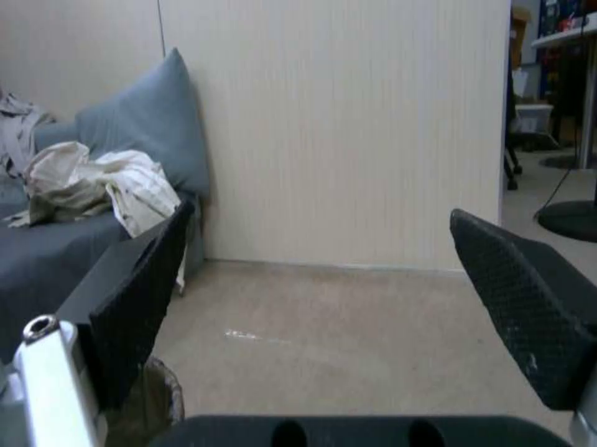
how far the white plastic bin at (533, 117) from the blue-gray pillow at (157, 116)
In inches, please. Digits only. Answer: 129
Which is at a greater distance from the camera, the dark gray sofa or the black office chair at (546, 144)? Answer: black office chair
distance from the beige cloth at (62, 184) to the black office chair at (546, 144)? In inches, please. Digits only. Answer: 140
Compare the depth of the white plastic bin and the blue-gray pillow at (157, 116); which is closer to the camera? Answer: blue-gray pillow
